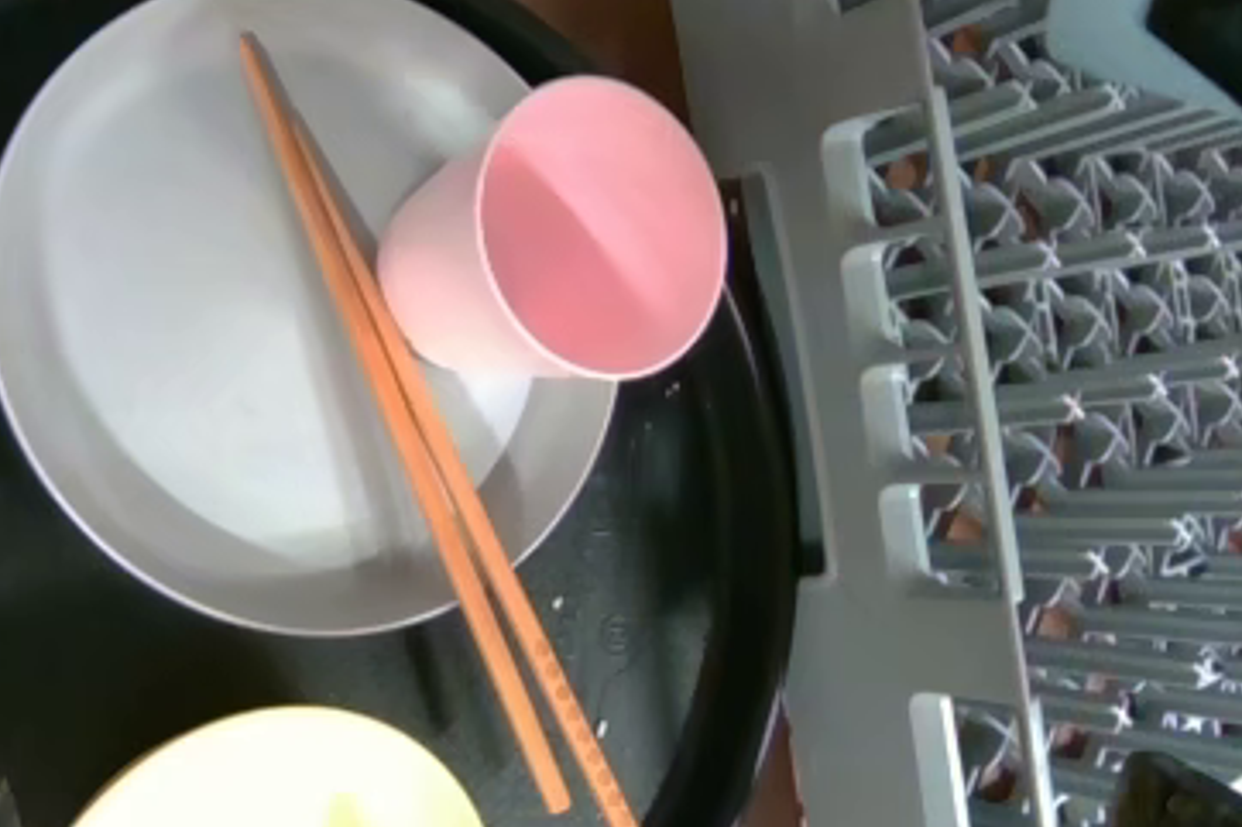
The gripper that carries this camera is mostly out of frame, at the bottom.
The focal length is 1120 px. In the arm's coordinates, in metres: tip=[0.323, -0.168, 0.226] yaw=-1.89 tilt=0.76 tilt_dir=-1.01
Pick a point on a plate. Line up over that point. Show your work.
Plate: at (176, 372)
Where the gripper would land: (108, 629)
Error right in the picture ≈ 0.014 m
Error up in the picture ≈ 0.070 m
Picture right, in the arm's axes = (cos(yaw), sin(yaw)) = (cos(-1.89), sin(-1.89)) = (-0.314, -0.949)
Picture up, in the arm's axes = (-sin(yaw), cos(yaw)) = (0.949, -0.314)
Move = error right · picture right + error up · picture up = 0.014 · (-0.314, -0.949) + 0.070 · (0.949, -0.314) = (0.062, -0.035) m
Goal = tip + move = (0.323, -0.168) + (0.062, -0.035) = (0.385, -0.203) m
Length of the move = √(0.062² + (-0.035)²) = 0.071 m
Lined up already (within 0.02 m)? 0.071 ≥ 0.02, so no
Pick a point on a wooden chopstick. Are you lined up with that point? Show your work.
Wooden chopstick: at (283, 118)
Where the gripper would land: (108, 629)
Error right in the picture ≈ 0.039 m
Error up in the picture ≈ 0.146 m
Picture right, in the arm's axes = (cos(yaw), sin(yaw)) = (cos(-1.89), sin(-1.89)) = (-0.314, -0.949)
Picture up, in the arm's axes = (-sin(yaw), cos(yaw)) = (0.949, -0.314)
Move = error right · picture right + error up · picture up = 0.039 · (-0.314, -0.949) + 0.146 · (0.949, -0.314) = (0.126, -0.083) m
Goal = tip + move = (0.323, -0.168) + (0.126, -0.083) = (0.449, -0.251) m
Length of the move = √(0.126² + (-0.083)²) = 0.151 m
Lined up (within 0.02 m)? 0.151 ≥ 0.02, so no
